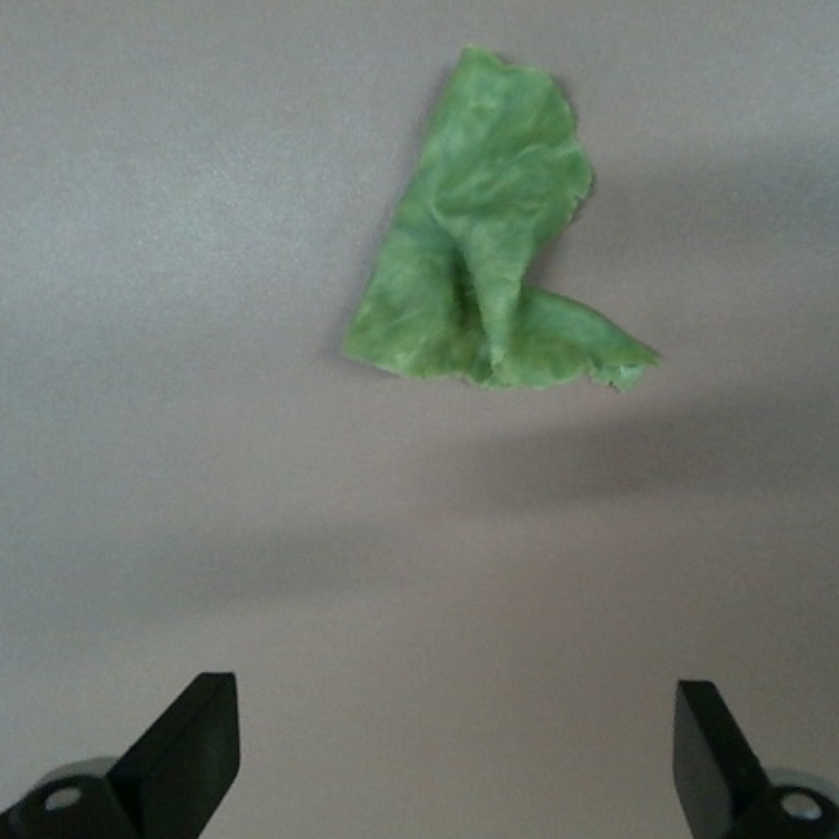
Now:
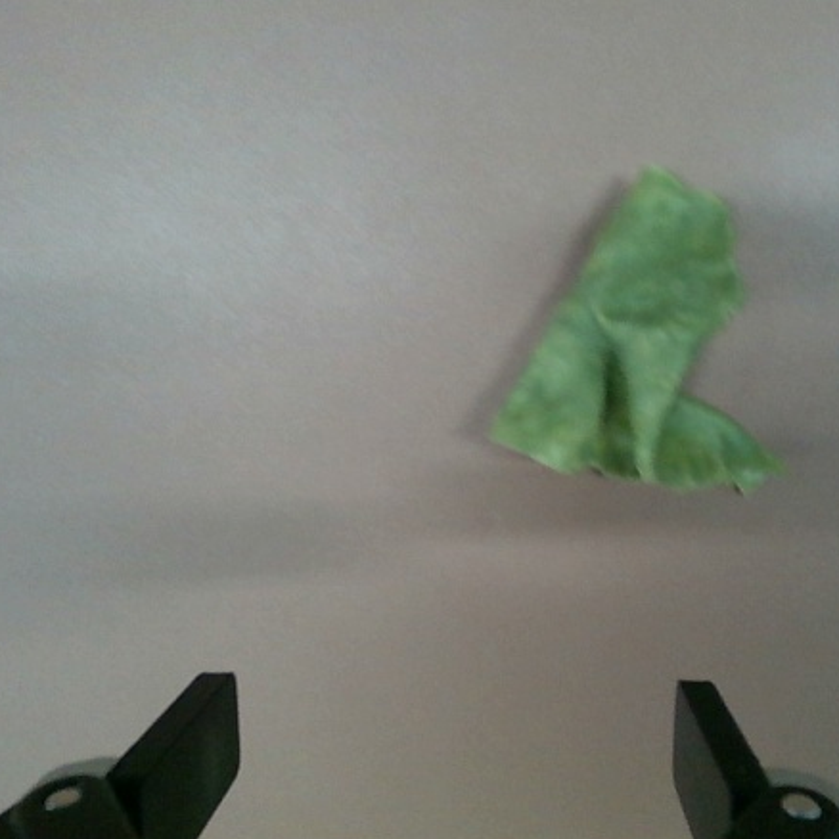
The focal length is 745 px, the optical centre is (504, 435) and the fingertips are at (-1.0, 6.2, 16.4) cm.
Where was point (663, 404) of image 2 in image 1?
[510, 298]
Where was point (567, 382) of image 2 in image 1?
[410, 285]
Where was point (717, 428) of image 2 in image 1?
[581, 322]
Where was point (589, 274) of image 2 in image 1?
[420, 170]
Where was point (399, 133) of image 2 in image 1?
[213, 42]
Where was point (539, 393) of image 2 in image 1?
[383, 301]
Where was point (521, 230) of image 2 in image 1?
[352, 134]
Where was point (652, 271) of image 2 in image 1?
[484, 158]
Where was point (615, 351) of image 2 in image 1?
[459, 249]
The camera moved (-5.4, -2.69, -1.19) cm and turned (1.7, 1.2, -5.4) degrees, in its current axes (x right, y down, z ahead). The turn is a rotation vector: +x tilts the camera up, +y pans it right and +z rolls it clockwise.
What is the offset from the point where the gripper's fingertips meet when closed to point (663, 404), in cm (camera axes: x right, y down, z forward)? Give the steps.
In image 1: (510, 298)
Lens distortion: small
With the camera's turn undone = (510, 298) rotated by (-1.7, -1.2, 5.4) degrees = (506, 321)
Shift in x = 506 − 663 = -157 px
Pixels from centre = 506 − 504 = 2 px
Depth = (focal length × move right − pixels from centre × move ahead) / shift = (745 × (-5.4) − 2 × (-1.19)) / (-157) = (-4023 − (-2.38)) / (-157) = -4020.62 / (-157) = 25.6 cm
Right of the camera = (x − centre x) × depth / focal length = (663 − 504) × 25.6 / 745 = 5.5 cm
Down from the camera = (y − centre y) × depth / focal length = (404 − 435) × 25.6 / 745 = -1.1 cm
From the fingertips = (right, down, depth) − fingertips = (5.5, -1.1, 25.6) − (-1.0, 6.2, 16.4) = (6.5, -7.3, 9.2) cm
Between the fingers? no
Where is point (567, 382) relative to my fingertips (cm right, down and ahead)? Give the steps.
In image 1: (410, 285)
Lens distortion: small
With the camera's turn undone = (410, 285) rotated by (-1.7, -1.2, 5.4) degrees = (408, 299)
Shift in x = 408 − 567 = -159 px
Pixels from centre = 408 − 504 = -96 px
Depth = (focal length × move right − pixels from centre × move ahead) / shift = (745 × (-5.4) − (-96) × (-1.19)) / (-159) = (-4023 − 114.24) / (-159) = -4137.24 / (-159) = 26.0 cm
Right of the camera = (x − centre x) × depth / focal length = (567 − 504) × 26.0 / 745 = 2.2 cm
Down from the camera = (y − centre y) × depth / focal length = (382 − 435) × 26.0 / 745 = -1.8 cm
From the fingertips = (right, down, depth) − fingertips = (2.2, -1.8, 26.0) − (-1.0, 6.2, 16.4) = (3.2, -8.0, 9.6) cm
Between the fingers? no
